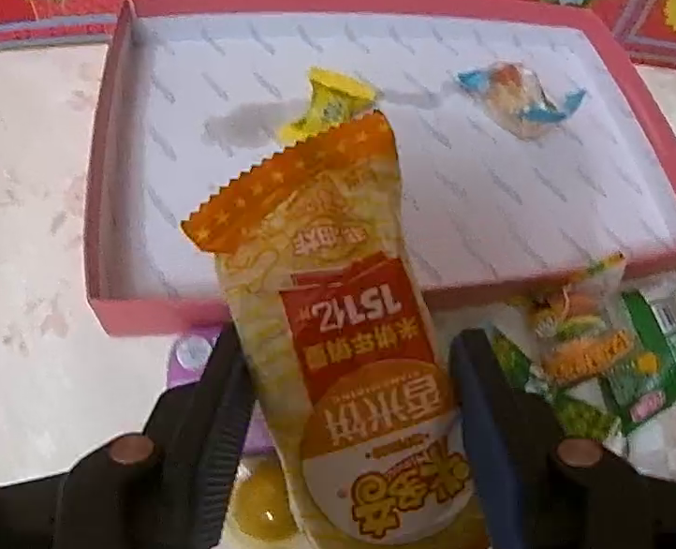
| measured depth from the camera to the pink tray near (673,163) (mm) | 265 |
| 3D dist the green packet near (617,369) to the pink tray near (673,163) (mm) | 133 |
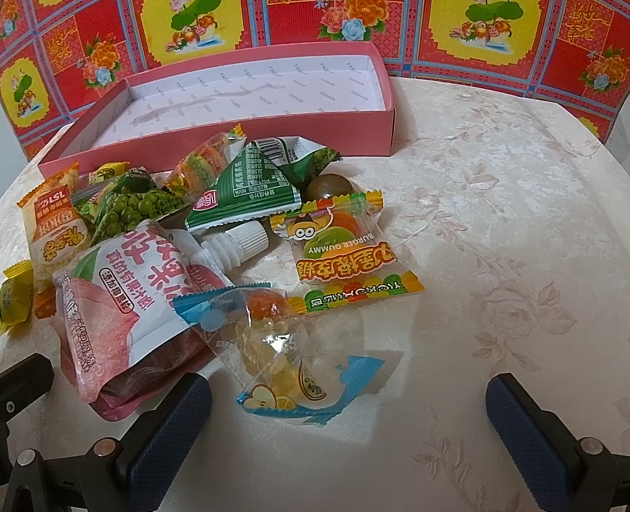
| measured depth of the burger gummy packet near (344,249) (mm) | 119 |
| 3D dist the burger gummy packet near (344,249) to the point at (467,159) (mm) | 129 |
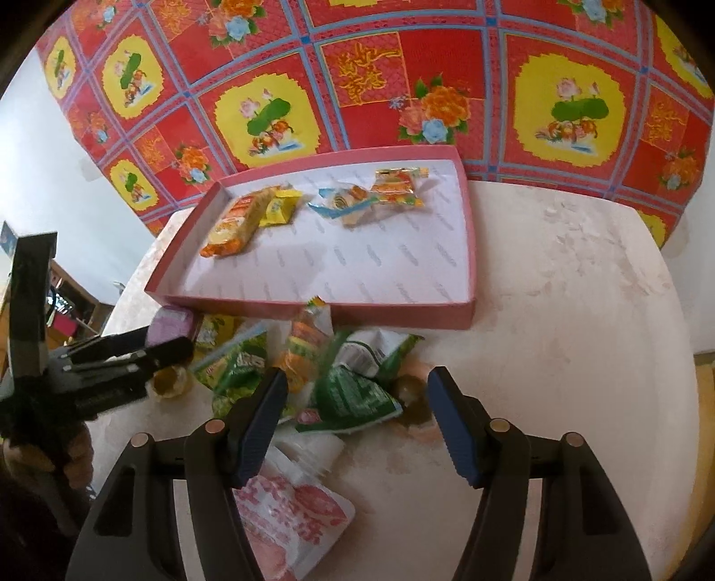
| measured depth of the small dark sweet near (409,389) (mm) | 130 |
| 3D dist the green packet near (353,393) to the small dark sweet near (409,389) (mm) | 29 |
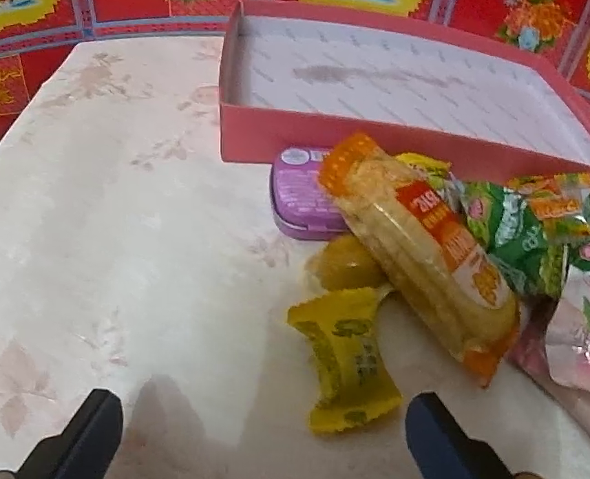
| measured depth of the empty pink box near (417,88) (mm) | 289 |
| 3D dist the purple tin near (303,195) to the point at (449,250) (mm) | 65 |
